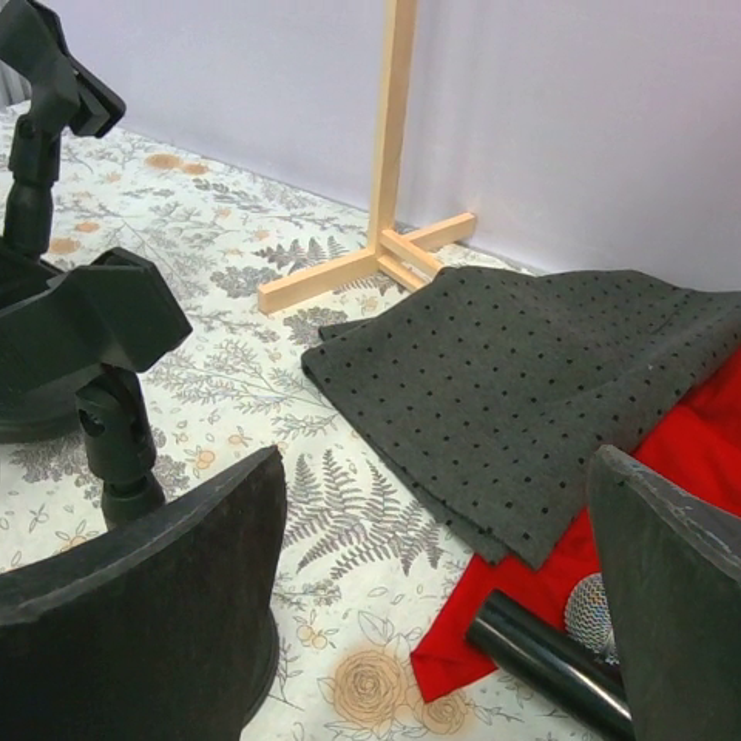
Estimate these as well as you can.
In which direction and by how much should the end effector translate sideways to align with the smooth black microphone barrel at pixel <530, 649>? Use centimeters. Right 5.0 cm
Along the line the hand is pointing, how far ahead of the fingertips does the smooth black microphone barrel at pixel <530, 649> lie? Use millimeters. 35 mm
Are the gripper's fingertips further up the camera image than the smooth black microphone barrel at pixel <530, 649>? Yes
